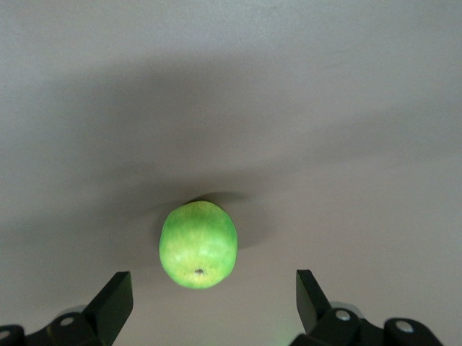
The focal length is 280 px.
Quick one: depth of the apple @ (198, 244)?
25.2 centimeters
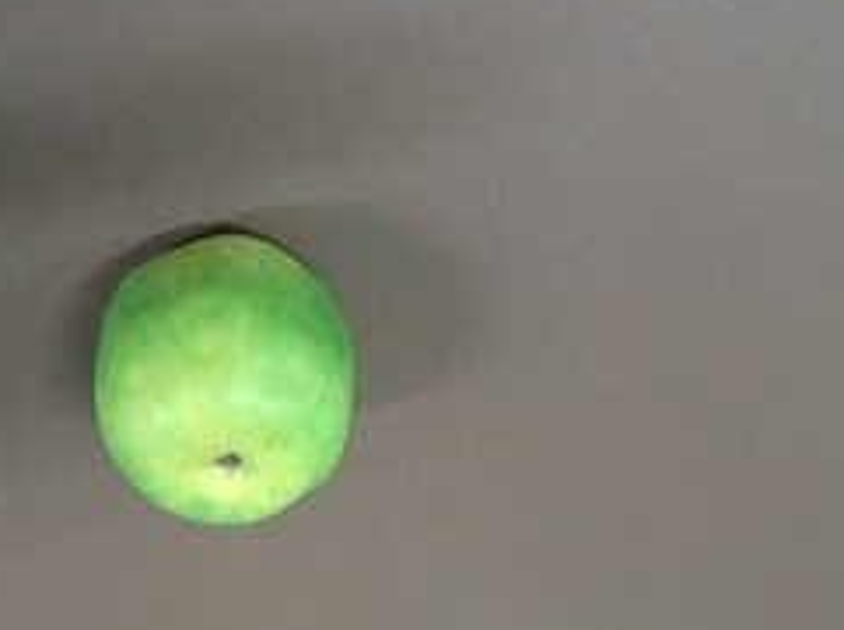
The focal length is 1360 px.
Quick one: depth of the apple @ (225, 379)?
37.7 centimeters
